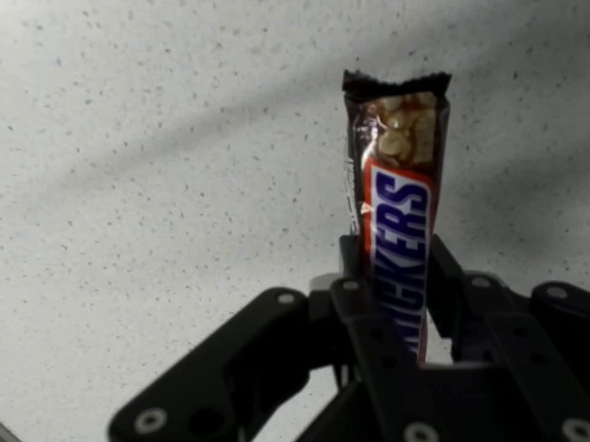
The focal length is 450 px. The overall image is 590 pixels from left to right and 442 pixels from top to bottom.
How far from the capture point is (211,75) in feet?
0.70

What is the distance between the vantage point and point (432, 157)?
0.430 ft

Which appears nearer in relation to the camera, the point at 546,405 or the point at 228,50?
the point at 546,405

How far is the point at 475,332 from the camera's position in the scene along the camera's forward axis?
0.355ft

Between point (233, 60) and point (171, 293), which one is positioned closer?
point (233, 60)

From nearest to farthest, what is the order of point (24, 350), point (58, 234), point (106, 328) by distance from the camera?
point (58, 234) < point (106, 328) < point (24, 350)

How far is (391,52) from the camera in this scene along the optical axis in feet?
0.64

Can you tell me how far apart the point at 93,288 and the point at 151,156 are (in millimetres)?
114

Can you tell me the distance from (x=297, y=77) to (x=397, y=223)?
0.331 ft

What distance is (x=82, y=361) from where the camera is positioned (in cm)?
34.3

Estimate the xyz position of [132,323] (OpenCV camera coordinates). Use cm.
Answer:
(-11.2, 7.1, 31.3)

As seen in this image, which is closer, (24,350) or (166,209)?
(166,209)

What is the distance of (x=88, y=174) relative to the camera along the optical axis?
0.832 ft

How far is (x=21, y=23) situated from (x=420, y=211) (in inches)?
8.08

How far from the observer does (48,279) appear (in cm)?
30.2

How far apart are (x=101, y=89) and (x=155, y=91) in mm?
28

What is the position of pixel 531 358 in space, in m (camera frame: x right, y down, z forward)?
(0.047, 0.027, 0.087)

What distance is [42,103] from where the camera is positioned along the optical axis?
0.770 feet

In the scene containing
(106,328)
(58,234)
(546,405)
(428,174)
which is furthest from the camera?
(106,328)

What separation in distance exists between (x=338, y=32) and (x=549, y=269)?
0.17 m

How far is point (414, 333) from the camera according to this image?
15.2 centimetres

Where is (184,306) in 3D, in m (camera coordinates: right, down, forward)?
(-0.072, 0.056, 0.297)

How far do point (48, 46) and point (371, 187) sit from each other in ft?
0.59
